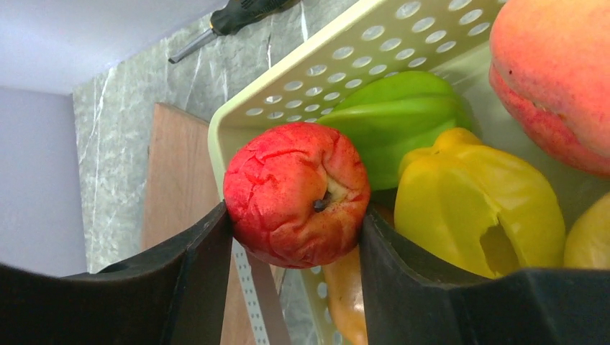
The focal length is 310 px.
The food located at x=295, y=187 — how wide is it in reality?
5.6 centimeters
In this picture, how far from the camera is the basket located at x=390, y=36?
12.6 centimeters
Measure the food located at x=295, y=187 to the basket located at x=390, y=36, straight line.
7.3 centimeters
